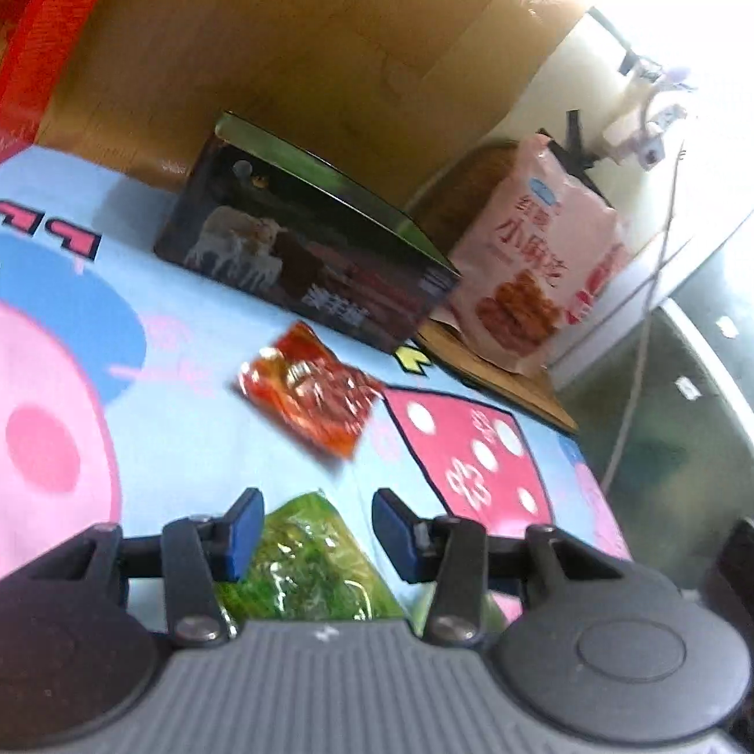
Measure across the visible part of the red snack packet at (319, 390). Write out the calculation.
Physical size ~ 7.0 cm
Endpoints: (260, 350), (366, 422)
Apparent size = sqrt((366 - 260)**2 + (422 - 350)**2) = 128 px
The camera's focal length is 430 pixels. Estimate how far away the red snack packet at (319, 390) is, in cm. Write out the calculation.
Depth = focal length * physical size / apparent size = 430 * 7.0 / 128 = 23.5 cm
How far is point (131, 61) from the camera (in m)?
0.236
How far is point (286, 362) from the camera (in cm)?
23.5
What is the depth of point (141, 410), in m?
0.167
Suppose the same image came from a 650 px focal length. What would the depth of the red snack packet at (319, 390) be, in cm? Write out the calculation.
Depth = focal length * physical size / apparent size = 650 * 7.0 / 128 = 35.5 cm
